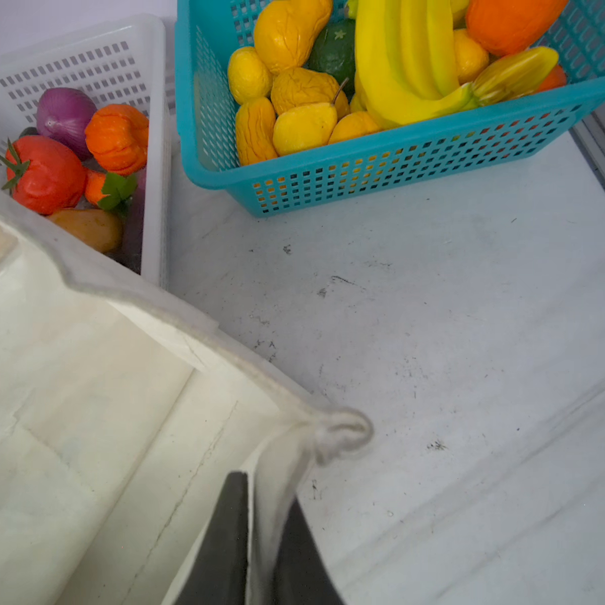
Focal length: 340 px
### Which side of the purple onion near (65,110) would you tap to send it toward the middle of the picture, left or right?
left

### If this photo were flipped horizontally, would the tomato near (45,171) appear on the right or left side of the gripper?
right

